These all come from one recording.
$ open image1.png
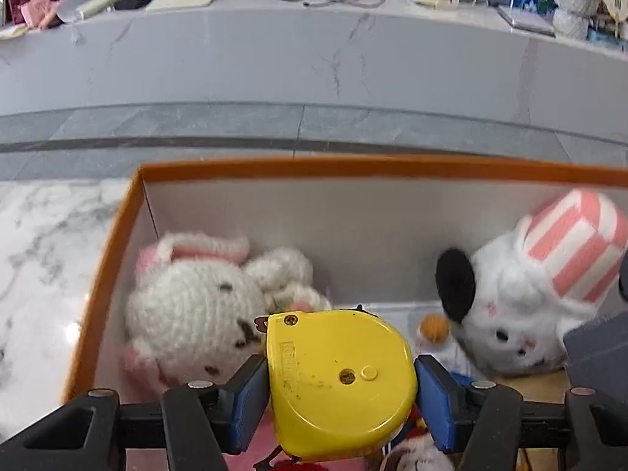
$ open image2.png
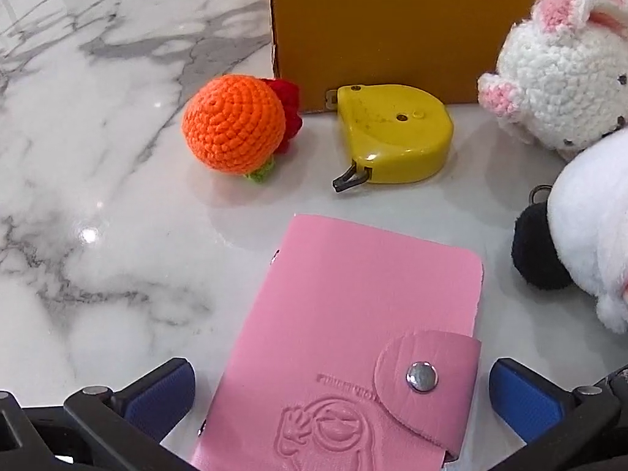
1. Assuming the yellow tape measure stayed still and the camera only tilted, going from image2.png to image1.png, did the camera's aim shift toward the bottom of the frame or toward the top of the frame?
toward the top of the frame
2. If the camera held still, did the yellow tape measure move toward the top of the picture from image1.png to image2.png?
yes
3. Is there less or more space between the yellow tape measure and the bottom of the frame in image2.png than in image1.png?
more
